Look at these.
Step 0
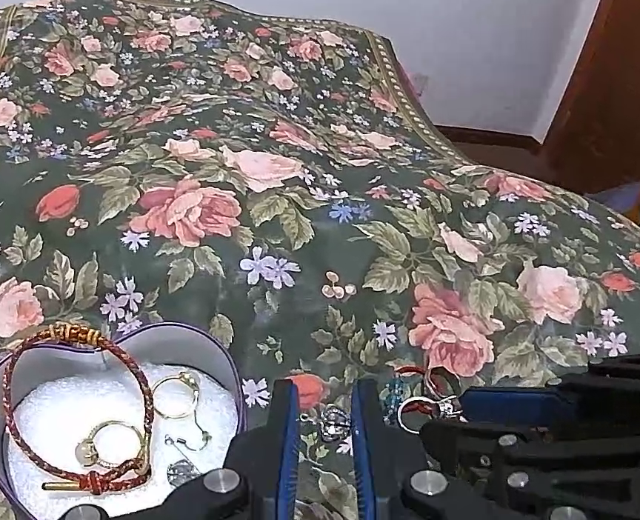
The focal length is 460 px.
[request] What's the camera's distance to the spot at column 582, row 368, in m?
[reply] Looks like 0.207 m.
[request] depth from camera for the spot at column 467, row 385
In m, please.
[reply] It's roughly 0.221 m from the lens.
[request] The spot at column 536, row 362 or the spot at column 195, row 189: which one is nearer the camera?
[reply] The spot at column 536, row 362 is in front.
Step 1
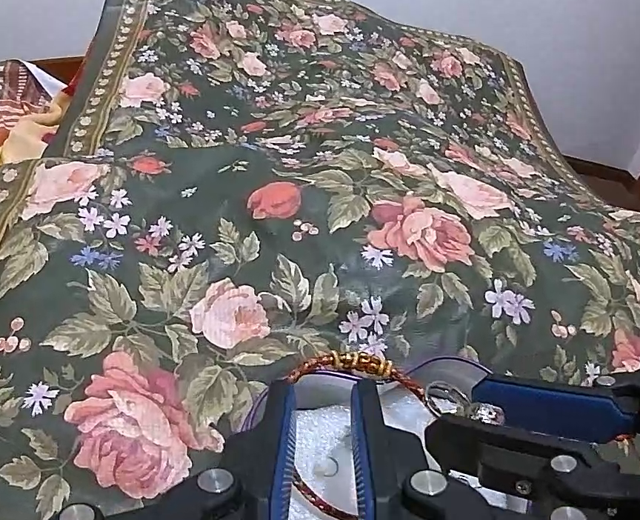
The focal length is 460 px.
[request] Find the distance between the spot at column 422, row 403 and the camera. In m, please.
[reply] About 0.148 m from the camera.
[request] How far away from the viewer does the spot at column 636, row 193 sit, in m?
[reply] 1.927 m.
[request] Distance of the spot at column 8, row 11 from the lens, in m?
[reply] The depth is 1.054 m.
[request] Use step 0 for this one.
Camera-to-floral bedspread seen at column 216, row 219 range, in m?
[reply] About 0.238 m from the camera.
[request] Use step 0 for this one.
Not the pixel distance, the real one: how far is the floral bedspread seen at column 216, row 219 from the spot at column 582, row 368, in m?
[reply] Estimated: 0.211 m.
